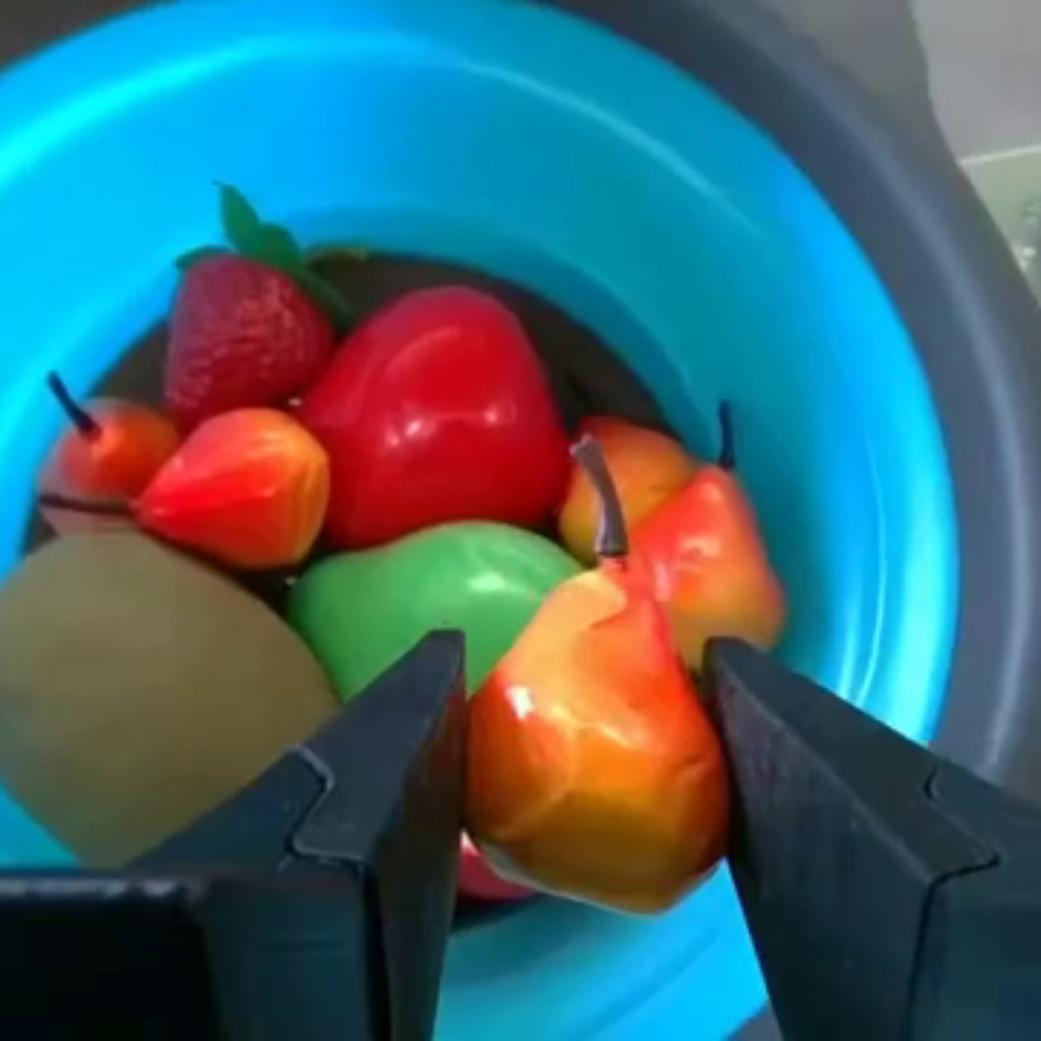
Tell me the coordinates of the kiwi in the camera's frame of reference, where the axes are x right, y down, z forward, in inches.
(-2.2, 1.0, 5.5)

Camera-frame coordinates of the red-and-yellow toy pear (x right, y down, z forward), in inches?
(0.4, 0.9, 3.5)

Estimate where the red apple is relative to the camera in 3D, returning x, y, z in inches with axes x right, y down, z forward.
(-0.5, -0.9, 7.1)

